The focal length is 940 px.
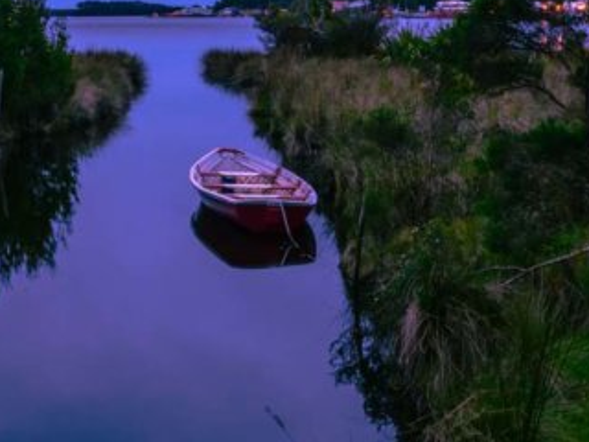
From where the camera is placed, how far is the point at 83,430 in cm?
1067

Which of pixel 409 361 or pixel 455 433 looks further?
pixel 409 361

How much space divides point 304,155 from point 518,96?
7730 millimetres

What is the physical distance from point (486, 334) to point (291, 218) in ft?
29.9

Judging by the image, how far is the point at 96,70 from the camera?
45.0 m

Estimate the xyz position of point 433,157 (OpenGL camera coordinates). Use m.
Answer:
(2.45, 1.12, -17.07)

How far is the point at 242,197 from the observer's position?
1902 cm

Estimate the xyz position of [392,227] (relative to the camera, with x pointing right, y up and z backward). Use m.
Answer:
(1.65, -0.11, -16.13)

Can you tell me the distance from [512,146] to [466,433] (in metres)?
5.17

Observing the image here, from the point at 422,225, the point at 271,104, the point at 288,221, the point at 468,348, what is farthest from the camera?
the point at 271,104

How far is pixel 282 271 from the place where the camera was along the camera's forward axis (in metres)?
17.9

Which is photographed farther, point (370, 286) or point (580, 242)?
point (370, 286)

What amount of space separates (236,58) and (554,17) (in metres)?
54.2

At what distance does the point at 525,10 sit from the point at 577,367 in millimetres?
3924

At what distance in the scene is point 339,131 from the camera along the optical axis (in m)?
24.4

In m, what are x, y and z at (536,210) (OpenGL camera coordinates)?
(3.15, 0.13, -12.71)

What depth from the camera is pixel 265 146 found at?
107ft

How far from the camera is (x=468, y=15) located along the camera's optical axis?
10601 mm

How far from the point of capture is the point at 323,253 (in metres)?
18.7

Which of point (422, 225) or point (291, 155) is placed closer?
point (422, 225)

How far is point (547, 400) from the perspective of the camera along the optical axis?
26.3ft

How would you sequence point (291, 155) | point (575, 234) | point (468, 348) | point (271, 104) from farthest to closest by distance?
1. point (271, 104)
2. point (291, 155)
3. point (575, 234)
4. point (468, 348)

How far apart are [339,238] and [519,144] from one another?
7.64 metres
